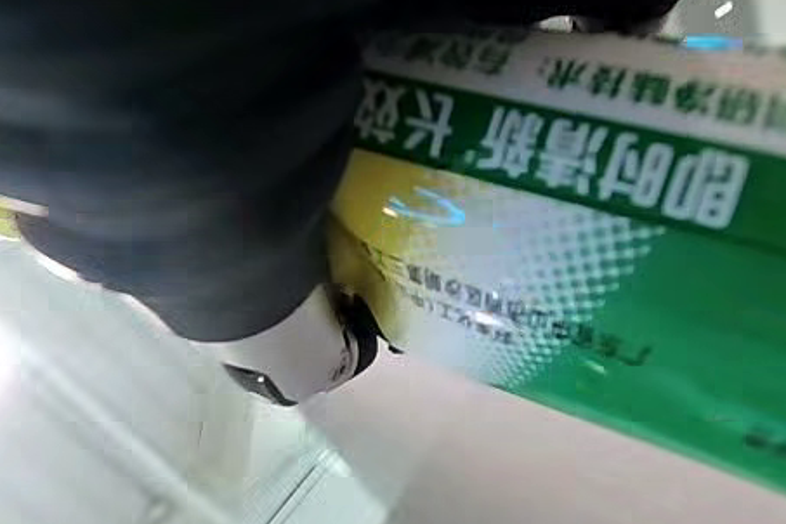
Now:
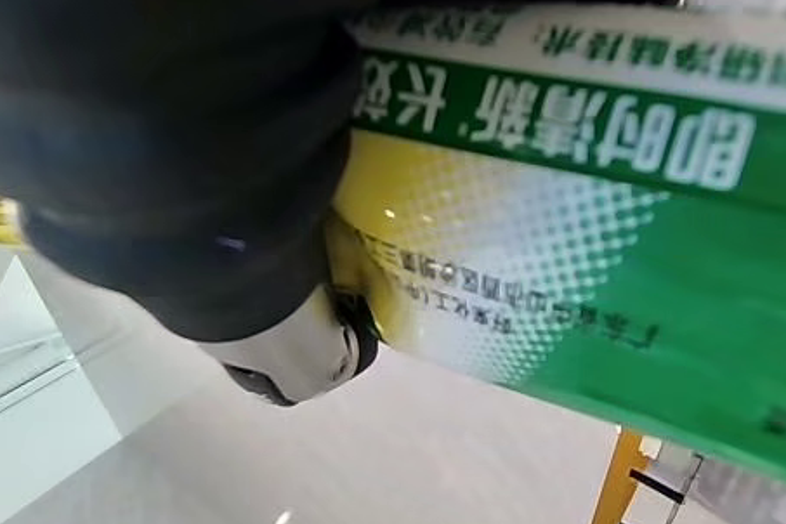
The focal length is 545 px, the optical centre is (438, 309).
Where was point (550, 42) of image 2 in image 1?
moved
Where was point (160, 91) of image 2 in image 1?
on the gripper
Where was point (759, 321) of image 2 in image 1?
moved
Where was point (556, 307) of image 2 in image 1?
moved
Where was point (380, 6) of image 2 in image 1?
on the gripper
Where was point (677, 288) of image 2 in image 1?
moved
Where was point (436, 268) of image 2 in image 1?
moved
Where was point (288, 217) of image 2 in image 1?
on the gripper
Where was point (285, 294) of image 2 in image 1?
on the gripper
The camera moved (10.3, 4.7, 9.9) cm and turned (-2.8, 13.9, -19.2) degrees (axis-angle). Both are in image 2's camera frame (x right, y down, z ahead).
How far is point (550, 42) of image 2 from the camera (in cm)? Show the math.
In image 1: it moved, so can't triangulate
Depth ≈ 6.4 cm
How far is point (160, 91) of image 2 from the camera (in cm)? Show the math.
In image 1: it moves with the camera, so can't triangulate
Depth ≈ 5.5 cm
